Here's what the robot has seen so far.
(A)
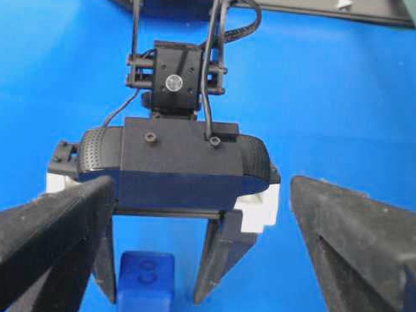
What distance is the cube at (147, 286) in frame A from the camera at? About 36.0 centimetres
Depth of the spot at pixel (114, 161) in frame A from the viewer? About 25.9 centimetres
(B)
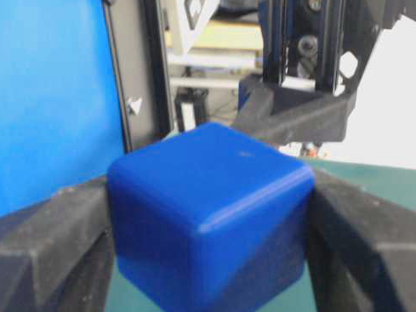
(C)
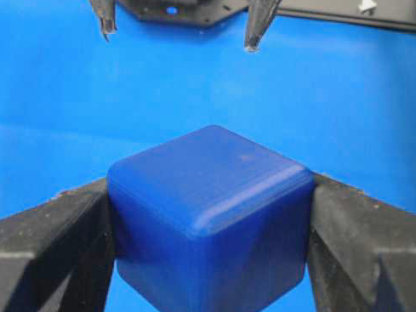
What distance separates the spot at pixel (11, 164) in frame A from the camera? About 49.1 centimetres
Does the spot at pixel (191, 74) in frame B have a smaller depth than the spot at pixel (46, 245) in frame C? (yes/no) No
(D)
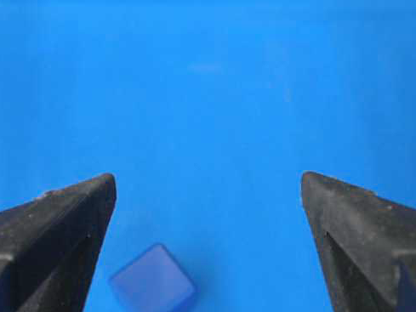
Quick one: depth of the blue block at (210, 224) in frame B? About 11.6 centimetres
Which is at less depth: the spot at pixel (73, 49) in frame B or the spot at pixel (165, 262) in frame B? The spot at pixel (165, 262) in frame B
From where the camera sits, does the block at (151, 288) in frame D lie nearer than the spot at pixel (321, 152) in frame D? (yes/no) Yes
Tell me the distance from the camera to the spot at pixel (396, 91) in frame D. About 44.3 centimetres
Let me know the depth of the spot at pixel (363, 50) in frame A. About 71.9 centimetres
